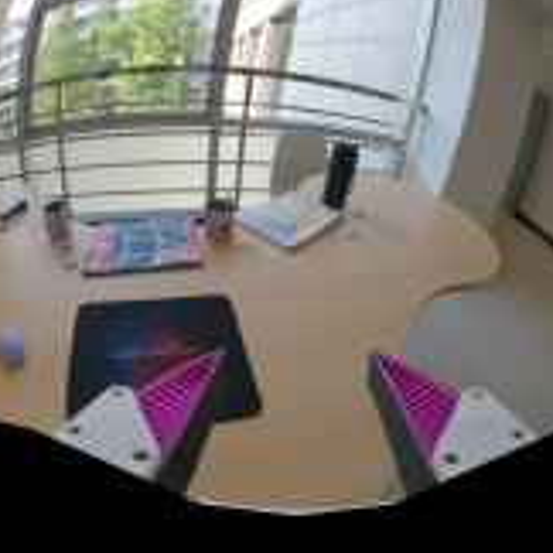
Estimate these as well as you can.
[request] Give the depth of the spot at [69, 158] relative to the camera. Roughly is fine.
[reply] Around 155cm
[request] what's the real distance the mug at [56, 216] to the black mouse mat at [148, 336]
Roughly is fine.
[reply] Around 41cm
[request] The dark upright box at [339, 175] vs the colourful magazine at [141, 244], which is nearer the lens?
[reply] The colourful magazine
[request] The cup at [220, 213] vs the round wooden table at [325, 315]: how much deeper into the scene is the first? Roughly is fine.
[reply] Around 10cm
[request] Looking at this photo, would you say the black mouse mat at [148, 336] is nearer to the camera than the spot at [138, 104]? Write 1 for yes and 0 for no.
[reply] 1
